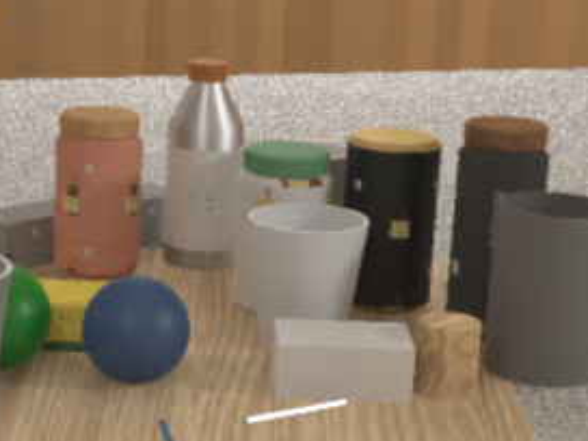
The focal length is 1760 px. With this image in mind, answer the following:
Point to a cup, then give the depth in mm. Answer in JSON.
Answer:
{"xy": [303, 262], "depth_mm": 1118}

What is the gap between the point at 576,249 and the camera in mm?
1088

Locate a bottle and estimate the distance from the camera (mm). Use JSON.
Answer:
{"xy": [204, 171], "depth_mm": 1307}

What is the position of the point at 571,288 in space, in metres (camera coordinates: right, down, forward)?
(0.171, 0.042, 1.094)

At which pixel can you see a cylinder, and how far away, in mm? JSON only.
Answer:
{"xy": [446, 355], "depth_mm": 1069}

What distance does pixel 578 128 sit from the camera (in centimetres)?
195.1

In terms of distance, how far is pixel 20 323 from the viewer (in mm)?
1053

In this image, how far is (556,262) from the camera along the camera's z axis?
3.574ft

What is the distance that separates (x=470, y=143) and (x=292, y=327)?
0.185 metres

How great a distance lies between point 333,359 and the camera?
41.67 inches

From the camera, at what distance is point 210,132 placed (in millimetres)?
1300

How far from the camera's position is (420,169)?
1218mm

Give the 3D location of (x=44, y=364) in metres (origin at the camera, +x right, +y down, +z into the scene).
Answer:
(-0.157, 0.090, 1.099)

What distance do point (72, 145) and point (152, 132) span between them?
55.6 centimetres

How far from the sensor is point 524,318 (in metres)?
1.103

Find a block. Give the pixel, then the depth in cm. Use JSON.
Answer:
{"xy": [342, 359], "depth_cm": 105.9}

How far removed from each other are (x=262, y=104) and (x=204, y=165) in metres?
0.698
